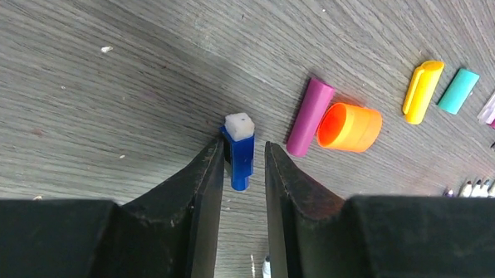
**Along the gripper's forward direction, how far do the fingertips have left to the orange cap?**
1.7 cm.

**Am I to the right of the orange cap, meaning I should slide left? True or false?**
False.

